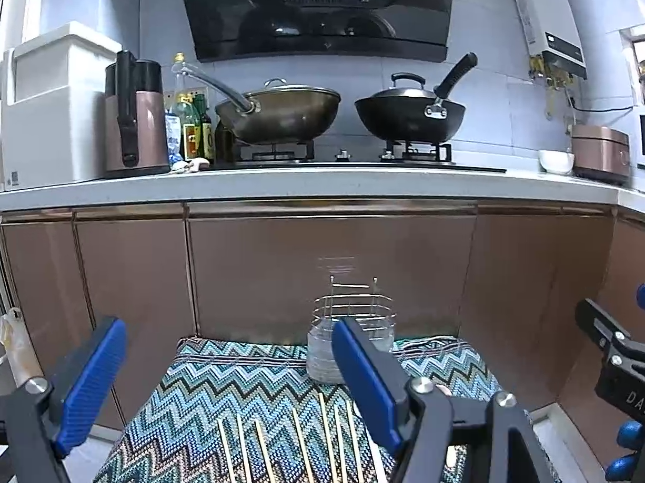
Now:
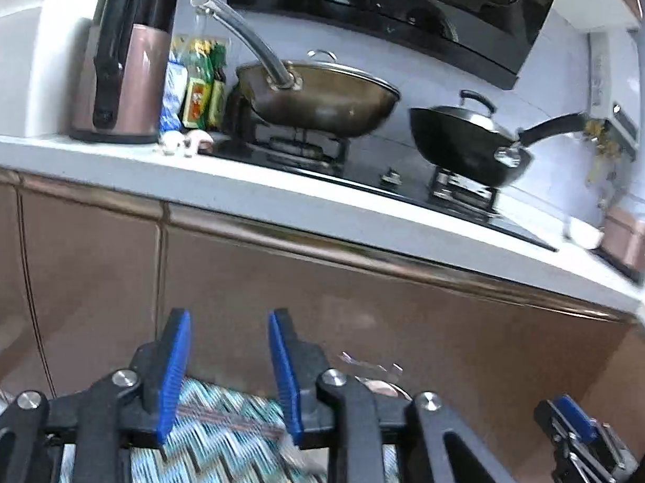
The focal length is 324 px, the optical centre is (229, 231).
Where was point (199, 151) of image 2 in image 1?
[201, 168]
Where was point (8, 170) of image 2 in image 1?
[63, 208]
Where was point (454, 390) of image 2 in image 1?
[448, 306]
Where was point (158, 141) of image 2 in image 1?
[170, 169]
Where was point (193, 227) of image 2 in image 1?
[208, 215]
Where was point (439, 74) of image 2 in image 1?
[375, 68]
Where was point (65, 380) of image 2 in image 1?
[126, 380]
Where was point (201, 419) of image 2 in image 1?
[240, 362]
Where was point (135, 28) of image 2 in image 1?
[138, 93]
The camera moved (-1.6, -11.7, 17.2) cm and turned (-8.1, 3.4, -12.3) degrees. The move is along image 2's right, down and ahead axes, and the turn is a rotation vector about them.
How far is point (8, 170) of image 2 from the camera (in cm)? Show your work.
Match in image 1: (63, 208)
Lens distortion: too large to triangulate
Estimated depth ≈ 42.4 cm
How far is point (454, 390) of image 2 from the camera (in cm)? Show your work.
Match in image 1: (448, 306)
Lens distortion: too large to triangulate
Estimated depth ≈ 41.8 cm
